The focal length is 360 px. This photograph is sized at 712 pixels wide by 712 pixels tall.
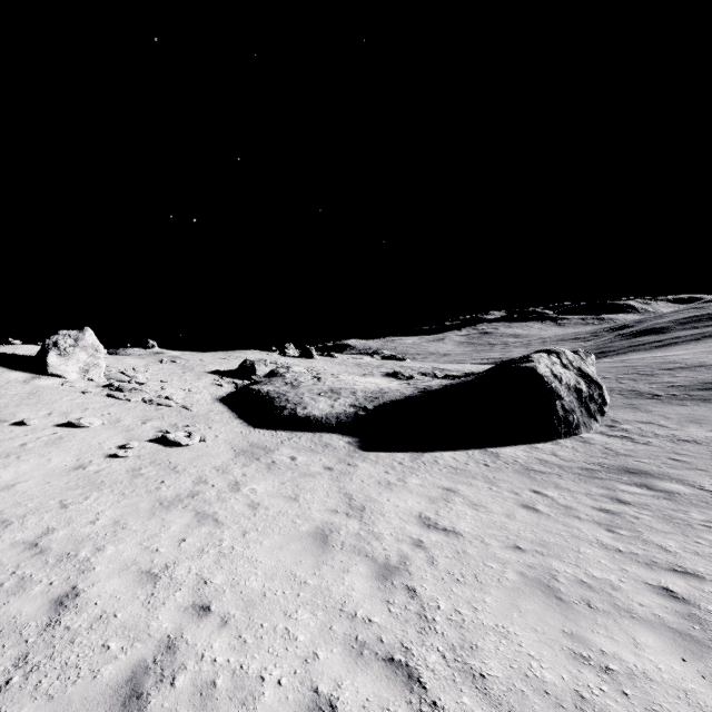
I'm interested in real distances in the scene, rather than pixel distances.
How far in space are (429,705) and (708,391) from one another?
3533cm

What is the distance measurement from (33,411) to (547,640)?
19371 millimetres

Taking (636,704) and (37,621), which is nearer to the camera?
(636,704)

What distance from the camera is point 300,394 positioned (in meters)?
22.8

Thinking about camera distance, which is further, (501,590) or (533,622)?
(501,590)

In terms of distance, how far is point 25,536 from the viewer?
684 centimetres

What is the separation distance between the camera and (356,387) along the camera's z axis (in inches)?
978

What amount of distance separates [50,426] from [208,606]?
13.0m

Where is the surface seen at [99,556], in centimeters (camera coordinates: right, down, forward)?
(-451, 353, 627)

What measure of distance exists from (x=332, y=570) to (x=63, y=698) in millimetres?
3648

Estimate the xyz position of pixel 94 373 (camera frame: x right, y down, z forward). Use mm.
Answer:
(-16110, 1060, 21891)

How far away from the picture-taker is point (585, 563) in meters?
6.76

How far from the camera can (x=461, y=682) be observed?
4.01 metres

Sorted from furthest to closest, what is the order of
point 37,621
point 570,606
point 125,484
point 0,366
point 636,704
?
point 0,366 > point 125,484 > point 570,606 > point 37,621 > point 636,704

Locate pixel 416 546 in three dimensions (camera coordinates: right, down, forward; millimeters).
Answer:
(1233, 3881, 7242)

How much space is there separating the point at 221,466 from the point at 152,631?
771 cm

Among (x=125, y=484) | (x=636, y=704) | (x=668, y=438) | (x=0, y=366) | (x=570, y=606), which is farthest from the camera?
(x=0, y=366)

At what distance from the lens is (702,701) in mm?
3844

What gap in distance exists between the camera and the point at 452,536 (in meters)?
7.76

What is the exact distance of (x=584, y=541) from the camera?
25.4ft

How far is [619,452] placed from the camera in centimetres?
1656

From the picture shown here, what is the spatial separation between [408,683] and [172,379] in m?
26.8

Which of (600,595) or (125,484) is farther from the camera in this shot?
(125,484)
